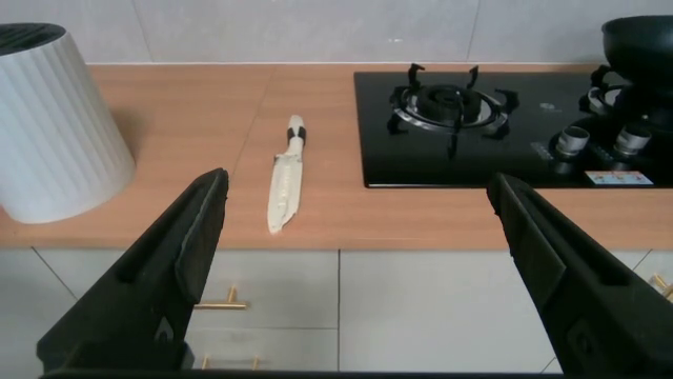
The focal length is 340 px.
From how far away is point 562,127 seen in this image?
0.651 metres

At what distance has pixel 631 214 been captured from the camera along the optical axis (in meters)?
0.474

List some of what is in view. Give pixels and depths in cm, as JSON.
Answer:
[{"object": "knife", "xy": [286, 188], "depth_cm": 48.7}, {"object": "holder", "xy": [53, 125], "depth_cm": 39.1}]

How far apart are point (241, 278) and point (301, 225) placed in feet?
0.474

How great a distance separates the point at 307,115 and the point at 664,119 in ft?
2.102

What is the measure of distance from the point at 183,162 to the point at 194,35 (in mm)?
482

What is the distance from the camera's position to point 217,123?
65.2cm

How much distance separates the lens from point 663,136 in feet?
1.945

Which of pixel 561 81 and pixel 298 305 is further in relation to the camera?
pixel 561 81

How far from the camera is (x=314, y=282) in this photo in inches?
20.95

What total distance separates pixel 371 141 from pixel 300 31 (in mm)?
443

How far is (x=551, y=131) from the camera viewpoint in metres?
0.641

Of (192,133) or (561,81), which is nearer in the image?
(192,133)

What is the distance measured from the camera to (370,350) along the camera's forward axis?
0.686 m

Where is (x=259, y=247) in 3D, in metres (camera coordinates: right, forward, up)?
(-0.101, 0.462, -0.080)

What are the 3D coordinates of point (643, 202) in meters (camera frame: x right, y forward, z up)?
(0.448, 0.491, -0.021)

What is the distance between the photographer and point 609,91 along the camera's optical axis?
711mm
